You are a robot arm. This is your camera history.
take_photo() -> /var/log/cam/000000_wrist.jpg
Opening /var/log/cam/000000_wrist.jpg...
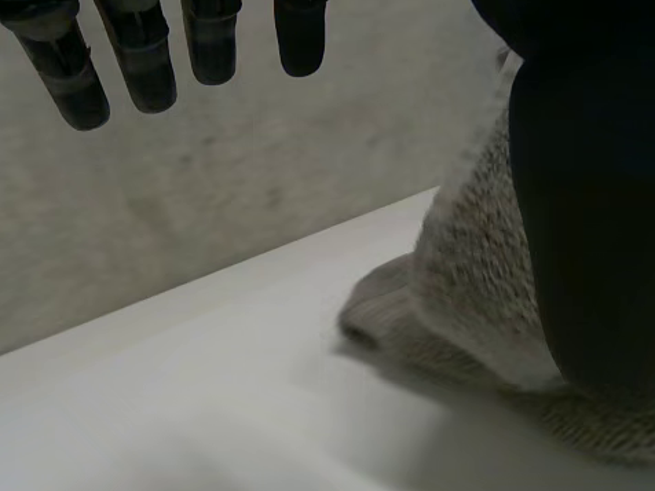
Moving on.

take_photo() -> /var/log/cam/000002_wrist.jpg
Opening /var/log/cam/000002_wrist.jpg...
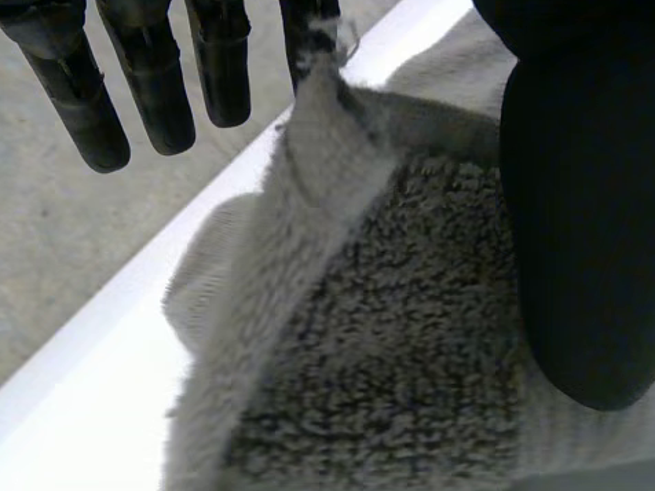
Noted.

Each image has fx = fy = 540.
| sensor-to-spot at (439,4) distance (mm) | 635 |
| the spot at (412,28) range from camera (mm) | 633 |
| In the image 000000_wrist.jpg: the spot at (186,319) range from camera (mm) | 544 |
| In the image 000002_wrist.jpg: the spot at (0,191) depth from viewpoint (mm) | 553 |
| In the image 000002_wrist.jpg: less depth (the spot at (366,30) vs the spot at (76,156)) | spot at (76,156) |
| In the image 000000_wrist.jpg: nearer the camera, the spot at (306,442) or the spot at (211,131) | spot at (306,442) |
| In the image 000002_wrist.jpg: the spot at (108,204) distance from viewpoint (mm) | 609 |
